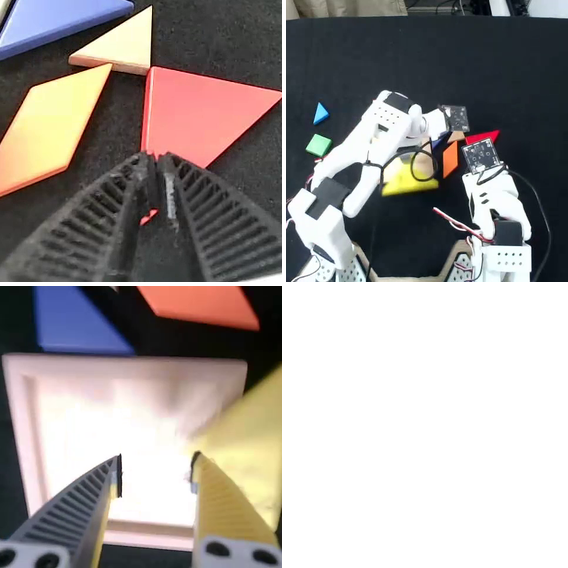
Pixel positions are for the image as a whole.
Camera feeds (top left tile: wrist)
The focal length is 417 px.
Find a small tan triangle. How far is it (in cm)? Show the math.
Position in the image: (121, 44)
Edge pixels: (108, 31), (133, 73)
Size in pixels = sqrt((133 - 108)**2 + (73 - 31)**2) = 49 px
Physical size ~ 2.1 cm
Distance = focal length * physical size / size in pixels = 417 * 2.1 / 49 = 17.9 cm
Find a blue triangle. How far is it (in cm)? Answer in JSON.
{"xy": [52, 9], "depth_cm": 17.7}
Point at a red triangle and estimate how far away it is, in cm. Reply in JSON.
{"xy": [199, 109], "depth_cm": 18.0}
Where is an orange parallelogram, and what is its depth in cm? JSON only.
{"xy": [42, 133], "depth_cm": 15.7}
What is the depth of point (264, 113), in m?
0.194
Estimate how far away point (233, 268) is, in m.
0.086
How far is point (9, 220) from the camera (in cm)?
14.7
